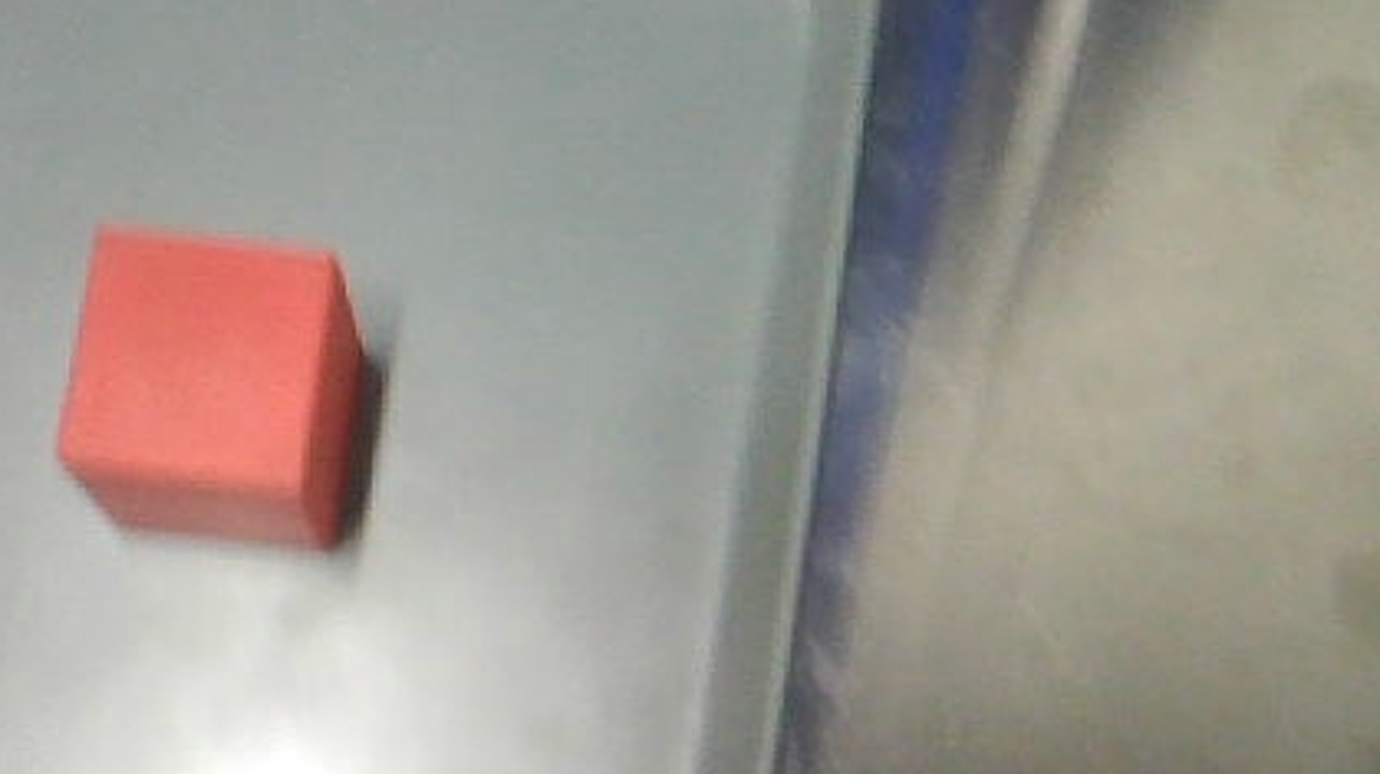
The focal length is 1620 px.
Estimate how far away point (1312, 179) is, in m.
0.265
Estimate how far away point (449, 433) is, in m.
0.255
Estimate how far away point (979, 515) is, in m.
0.252
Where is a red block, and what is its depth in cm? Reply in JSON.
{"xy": [219, 347], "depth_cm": 22.1}
